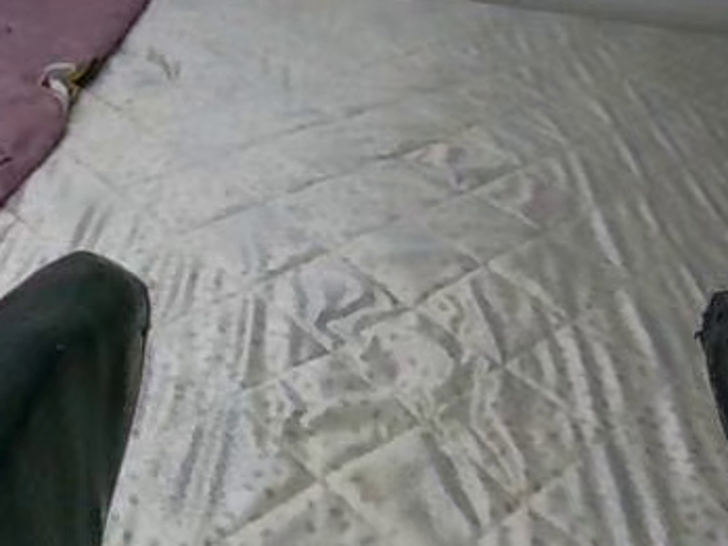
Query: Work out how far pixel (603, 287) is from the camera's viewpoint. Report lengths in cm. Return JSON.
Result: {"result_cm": 76.6}
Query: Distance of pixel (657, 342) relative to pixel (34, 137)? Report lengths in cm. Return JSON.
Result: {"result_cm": 61.0}
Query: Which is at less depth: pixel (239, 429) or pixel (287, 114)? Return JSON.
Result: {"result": "pixel (239, 429)"}
